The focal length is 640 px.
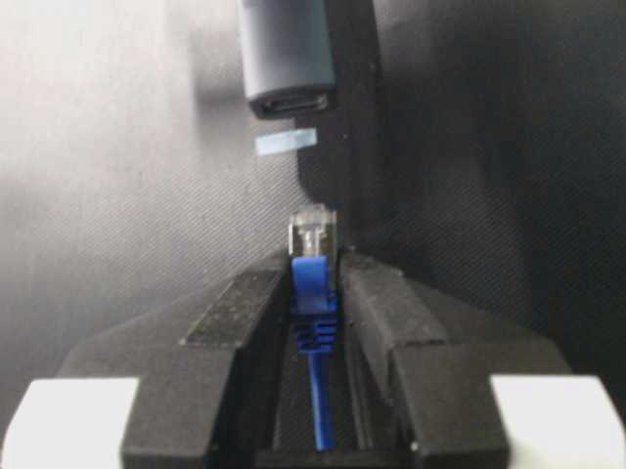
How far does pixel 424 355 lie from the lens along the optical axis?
0.277ft

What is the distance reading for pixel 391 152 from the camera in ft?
0.543

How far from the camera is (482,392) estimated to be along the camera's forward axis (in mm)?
77

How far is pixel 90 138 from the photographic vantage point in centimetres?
17.7

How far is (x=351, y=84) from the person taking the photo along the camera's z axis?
17.0 cm

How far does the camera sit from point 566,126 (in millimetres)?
161

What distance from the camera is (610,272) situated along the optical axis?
15.3 cm

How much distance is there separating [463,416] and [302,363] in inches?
3.66

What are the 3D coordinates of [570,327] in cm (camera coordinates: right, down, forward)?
(6.3, 2.0, 15.2)

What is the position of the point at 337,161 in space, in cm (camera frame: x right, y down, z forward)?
(0.8, -2.2, 16.7)

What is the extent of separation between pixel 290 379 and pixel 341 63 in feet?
0.277

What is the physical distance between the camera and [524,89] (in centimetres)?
16.5

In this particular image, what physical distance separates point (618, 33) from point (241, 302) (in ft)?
0.407

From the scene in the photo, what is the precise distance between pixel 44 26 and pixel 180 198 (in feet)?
0.229

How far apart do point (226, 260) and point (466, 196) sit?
6.3 centimetres

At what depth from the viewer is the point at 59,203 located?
173 mm

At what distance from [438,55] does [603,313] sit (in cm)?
7.8

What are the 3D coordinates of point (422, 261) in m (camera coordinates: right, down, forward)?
(0.028, 0.004, 0.159)
